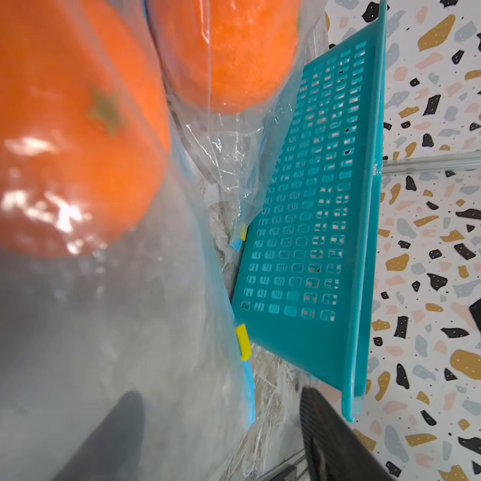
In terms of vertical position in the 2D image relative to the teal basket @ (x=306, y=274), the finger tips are further down.
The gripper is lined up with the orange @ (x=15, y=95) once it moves 4.3 centimetres to the left and 9.0 centimetres up.
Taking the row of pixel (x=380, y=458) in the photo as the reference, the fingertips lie above it.
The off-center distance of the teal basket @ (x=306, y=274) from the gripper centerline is 6.1 centimetres to the right.
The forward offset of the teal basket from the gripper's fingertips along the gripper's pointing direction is 10.6 centimetres.
